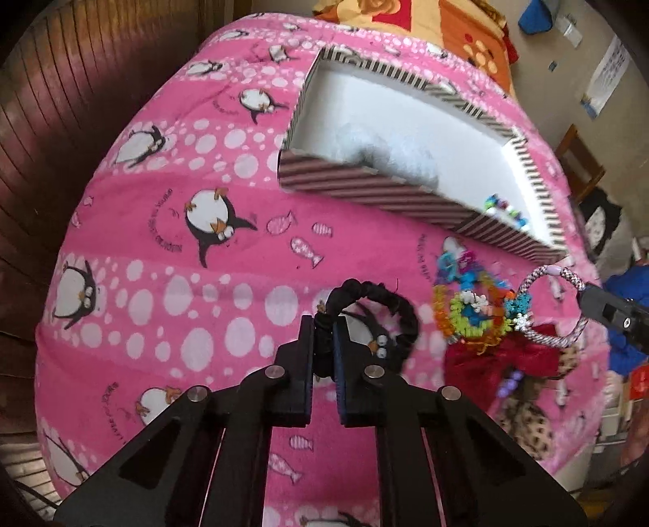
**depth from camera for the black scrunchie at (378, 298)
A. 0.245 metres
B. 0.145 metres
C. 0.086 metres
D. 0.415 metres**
B. 0.145 metres

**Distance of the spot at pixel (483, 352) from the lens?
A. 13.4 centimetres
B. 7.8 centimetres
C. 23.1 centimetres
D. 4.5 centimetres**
A. 13.4 centimetres

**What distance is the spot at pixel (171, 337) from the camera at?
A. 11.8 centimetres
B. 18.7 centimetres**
A. 11.8 centimetres

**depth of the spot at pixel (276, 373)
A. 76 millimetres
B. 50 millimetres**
A. 76 millimetres

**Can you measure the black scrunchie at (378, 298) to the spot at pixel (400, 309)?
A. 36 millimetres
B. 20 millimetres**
B. 20 millimetres

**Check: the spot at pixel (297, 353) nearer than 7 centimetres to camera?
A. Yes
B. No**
B. No

